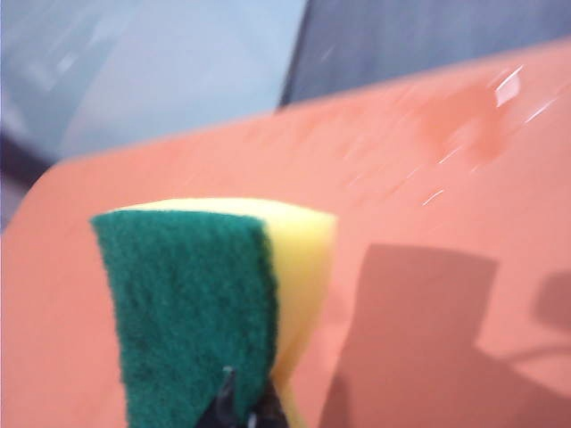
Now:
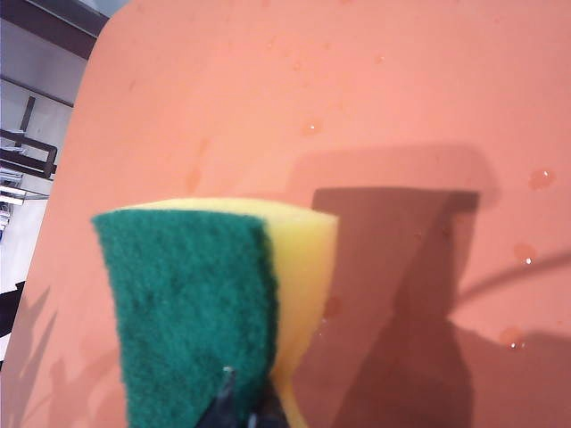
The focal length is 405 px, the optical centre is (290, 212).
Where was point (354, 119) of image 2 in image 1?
hidden
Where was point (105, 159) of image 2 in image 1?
[38, 288]
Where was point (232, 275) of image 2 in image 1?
moved
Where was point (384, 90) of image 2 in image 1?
hidden
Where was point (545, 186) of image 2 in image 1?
[347, 355]
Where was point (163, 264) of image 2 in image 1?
moved
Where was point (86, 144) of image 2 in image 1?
[19, 270]
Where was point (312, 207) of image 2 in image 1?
hidden
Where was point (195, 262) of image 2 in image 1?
moved
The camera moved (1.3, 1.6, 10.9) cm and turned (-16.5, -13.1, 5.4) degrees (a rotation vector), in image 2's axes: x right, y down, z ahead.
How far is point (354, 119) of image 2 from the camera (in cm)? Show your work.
In image 1: hidden, so can't triangulate
Depth by eye ≈ 18.3 cm
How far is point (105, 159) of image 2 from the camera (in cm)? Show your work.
In image 1: (38, 288)
Lens distortion: small
Corrected for the turn = (38, 288) rotated by (16.5, 13.1, -5.4) degrees = (157, 185)
Shift in x = 157 - 105 = 52 px
Pixels from centre = 157 - 290 = -133 px
Depth = (focal length * move right - pixels from centre * move ahead) / shift = (405 * 1.3 - (-133) * 10.9) / 52 = (526.5 - (-1449.7)) / 52 = 1976.2 / 52 = 38.0 cm
